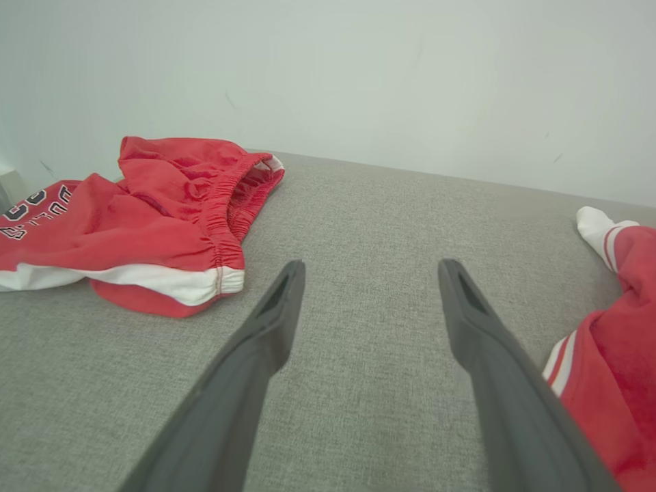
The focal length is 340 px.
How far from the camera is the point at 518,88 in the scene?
0.50 metres

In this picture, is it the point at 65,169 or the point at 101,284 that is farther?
the point at 65,169

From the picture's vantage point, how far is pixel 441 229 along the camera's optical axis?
296mm

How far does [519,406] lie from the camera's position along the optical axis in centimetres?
5.5

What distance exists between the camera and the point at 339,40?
53.5 centimetres

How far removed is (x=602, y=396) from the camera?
145 mm

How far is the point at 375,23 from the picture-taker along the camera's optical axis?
1.671ft

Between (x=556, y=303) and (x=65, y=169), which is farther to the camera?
(x=65, y=169)

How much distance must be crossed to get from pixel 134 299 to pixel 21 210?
0.17m

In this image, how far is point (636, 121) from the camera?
0.48 metres

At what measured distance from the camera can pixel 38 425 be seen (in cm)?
17.1

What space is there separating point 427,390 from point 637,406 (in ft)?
0.37

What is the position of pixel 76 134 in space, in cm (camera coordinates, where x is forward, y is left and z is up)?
(73.9, 52.0, 23.2)

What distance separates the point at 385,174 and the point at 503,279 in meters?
0.22

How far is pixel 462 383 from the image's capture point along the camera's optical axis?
17.6cm

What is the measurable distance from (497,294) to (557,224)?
152mm

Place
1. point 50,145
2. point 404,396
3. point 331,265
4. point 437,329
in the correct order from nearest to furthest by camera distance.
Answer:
1. point 404,396
2. point 437,329
3. point 331,265
4. point 50,145

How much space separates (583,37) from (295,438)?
2.072ft

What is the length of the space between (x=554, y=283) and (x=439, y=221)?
115 mm

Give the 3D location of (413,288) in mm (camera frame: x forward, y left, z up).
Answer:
(234, -62, -31)

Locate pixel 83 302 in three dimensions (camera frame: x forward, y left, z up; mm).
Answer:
(234, 162, -38)

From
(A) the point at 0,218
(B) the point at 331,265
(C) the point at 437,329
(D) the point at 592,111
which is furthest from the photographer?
(D) the point at 592,111

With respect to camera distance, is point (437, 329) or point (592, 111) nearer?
point (437, 329)
